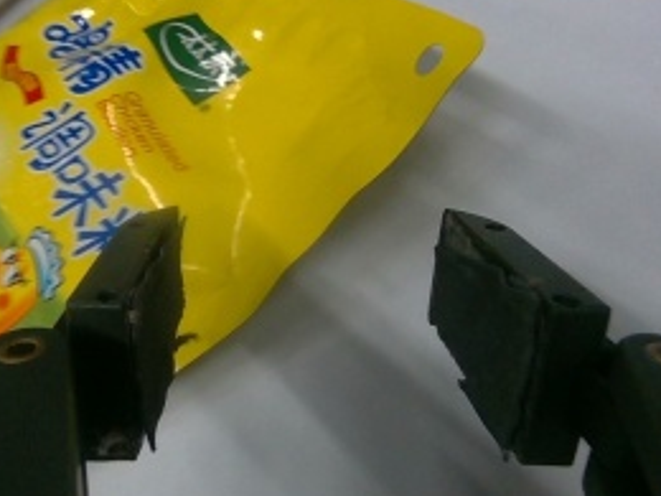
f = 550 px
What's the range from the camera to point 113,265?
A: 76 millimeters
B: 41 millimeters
A

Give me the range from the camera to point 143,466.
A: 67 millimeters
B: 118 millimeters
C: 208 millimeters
B

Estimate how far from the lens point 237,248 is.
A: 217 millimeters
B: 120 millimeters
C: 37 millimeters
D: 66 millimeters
B

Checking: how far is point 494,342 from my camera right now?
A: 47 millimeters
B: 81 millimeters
B

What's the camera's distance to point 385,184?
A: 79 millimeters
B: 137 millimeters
B

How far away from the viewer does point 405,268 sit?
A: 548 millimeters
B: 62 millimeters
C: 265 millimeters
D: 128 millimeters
D

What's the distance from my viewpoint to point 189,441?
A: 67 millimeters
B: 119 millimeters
B

